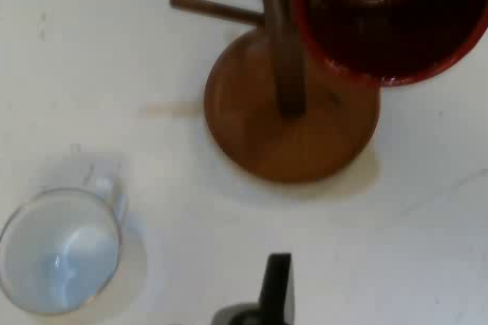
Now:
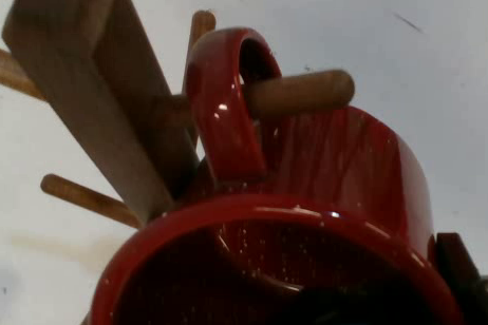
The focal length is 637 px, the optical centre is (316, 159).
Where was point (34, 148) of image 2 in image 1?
[90, 58]
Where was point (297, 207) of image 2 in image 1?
out of view
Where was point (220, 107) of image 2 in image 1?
out of view
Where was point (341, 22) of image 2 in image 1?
out of view
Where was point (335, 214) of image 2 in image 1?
out of view
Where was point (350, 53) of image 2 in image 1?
out of view
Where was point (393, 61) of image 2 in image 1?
out of view
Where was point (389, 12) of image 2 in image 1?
out of view
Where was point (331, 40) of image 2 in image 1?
out of view
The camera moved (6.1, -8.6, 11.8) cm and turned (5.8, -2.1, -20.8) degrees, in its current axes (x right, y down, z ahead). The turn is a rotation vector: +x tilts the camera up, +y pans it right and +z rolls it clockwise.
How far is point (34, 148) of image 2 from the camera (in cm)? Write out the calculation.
In image 1: (90, 58)
Lens distortion: small
Without the rotation = (90, 58) rotated by (-5.8, 2.1, 20.8) degrees = (157, 55)
Parallax in x = 157 − 34 = 123 px
Pixels from centre = 157 − 316 = -159 px
Depth = (focal length × move right − pixels from centre × move ahead) ÷ parallax = (637 × 6.1 − (-159) × 11.8) ÷ 123 = (3885.7 − (-1876.2)) ÷ 123 = 5761.9 ÷ 123 = 46.8 cm
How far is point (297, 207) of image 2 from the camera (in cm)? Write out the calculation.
In image 1: out of view, so can't triangulate
Estimated depth ≈ 12.5 cm
